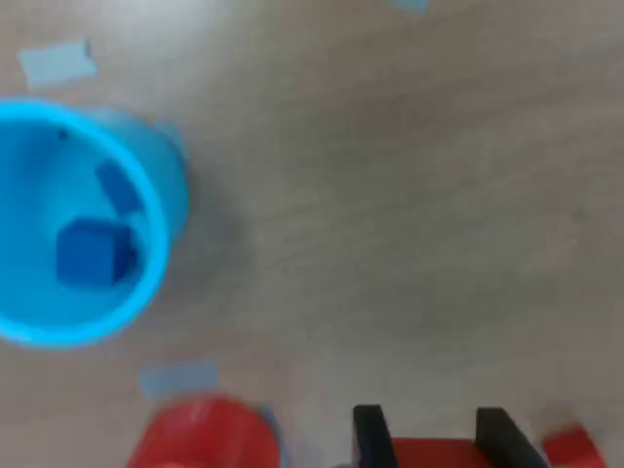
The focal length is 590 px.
breadth of the blue cube at (94,248)	3.5cm.
depth reading for the light blue cup	28.3cm.
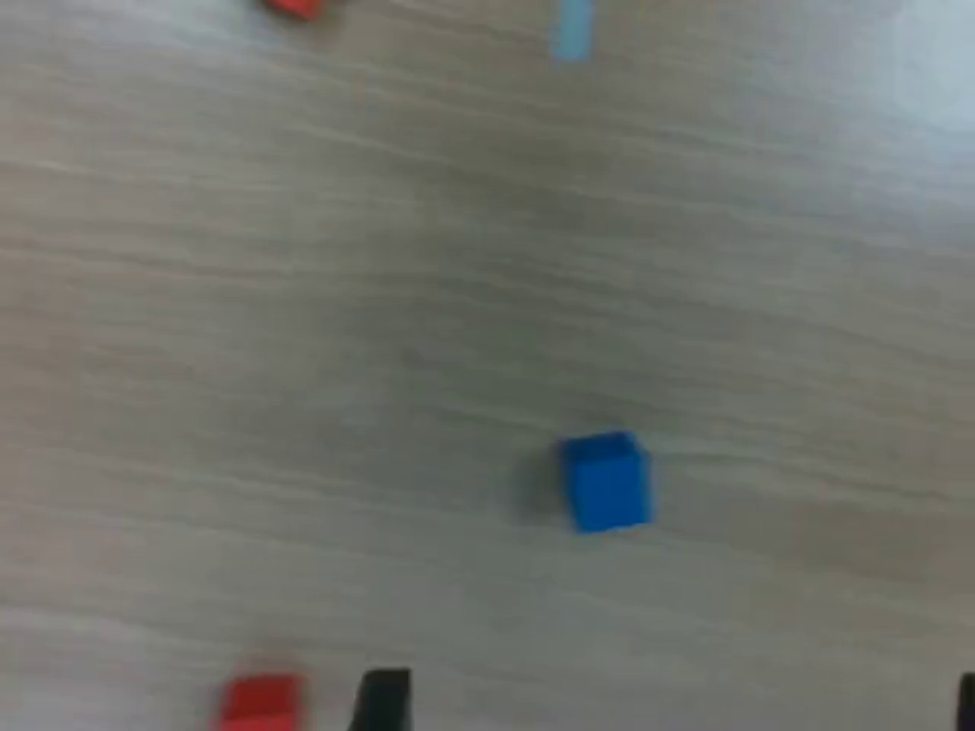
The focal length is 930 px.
depth reading for the blue cube	30.2cm.
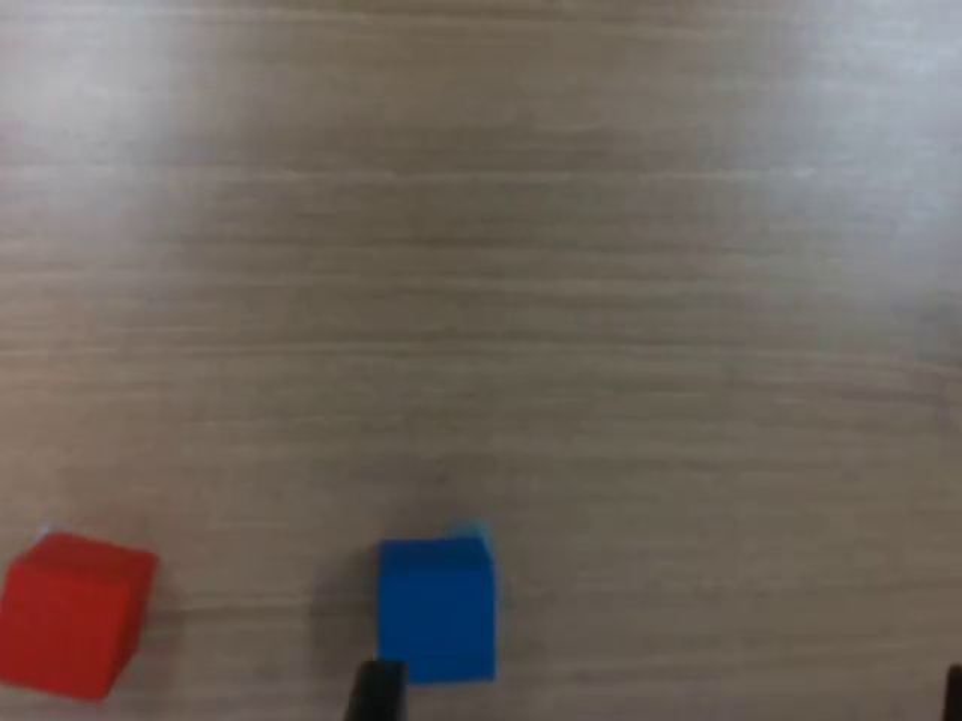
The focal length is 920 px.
depth reading for the blue cube at (436,585)	20.0cm.
